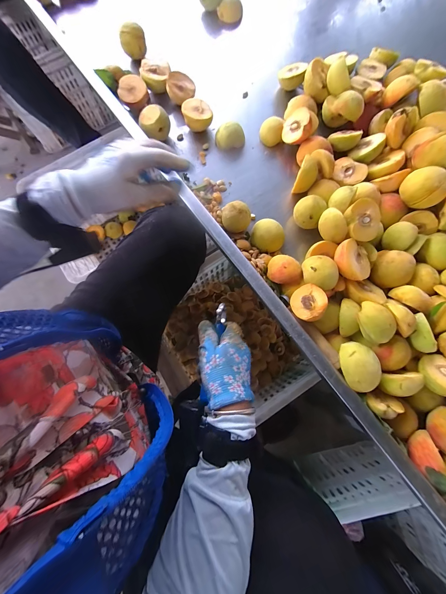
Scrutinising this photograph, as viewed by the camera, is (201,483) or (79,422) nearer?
(79,422)

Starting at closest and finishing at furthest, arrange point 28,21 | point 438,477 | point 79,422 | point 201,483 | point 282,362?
point 79,422 < point 201,483 < point 438,477 < point 282,362 < point 28,21

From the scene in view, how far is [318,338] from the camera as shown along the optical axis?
35.3cm

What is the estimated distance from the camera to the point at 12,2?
78.6cm

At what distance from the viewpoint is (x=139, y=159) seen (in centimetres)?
28.2

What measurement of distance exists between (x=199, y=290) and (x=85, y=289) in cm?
31.6

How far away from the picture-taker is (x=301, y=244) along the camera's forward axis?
0.485 meters

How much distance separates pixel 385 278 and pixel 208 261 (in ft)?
1.161

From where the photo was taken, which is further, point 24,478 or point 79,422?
point 79,422

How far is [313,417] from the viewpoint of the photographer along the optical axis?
2.277 ft

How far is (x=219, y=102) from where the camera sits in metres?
0.857

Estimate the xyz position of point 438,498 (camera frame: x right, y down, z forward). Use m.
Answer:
(0.269, 0.251, 0.290)

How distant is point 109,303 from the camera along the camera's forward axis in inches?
16.06

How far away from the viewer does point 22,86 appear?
0.684 metres

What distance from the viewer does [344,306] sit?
34.9cm

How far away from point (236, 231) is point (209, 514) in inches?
15.40

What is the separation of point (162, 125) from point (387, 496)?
854 mm

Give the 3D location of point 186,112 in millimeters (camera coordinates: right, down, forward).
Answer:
(-74, -371, 469)

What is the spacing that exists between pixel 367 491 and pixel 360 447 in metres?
0.203

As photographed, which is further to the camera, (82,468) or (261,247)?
(261,247)

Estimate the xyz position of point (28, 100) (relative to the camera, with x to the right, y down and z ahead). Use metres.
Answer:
(-0.597, -0.604, 0.717)

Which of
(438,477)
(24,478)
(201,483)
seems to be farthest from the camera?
(438,477)

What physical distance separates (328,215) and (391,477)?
23.28 inches
